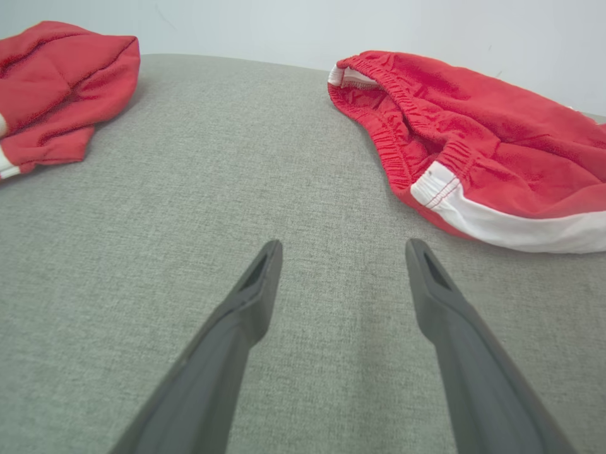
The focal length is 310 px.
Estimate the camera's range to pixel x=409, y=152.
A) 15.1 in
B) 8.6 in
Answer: B
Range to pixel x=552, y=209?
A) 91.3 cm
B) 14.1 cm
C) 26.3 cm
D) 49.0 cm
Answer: B
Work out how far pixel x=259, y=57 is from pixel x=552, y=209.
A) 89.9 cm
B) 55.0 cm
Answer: B
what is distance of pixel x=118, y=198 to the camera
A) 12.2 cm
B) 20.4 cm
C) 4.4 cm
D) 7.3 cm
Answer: B
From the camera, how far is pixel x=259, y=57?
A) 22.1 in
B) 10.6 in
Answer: A
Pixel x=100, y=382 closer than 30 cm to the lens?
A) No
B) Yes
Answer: B
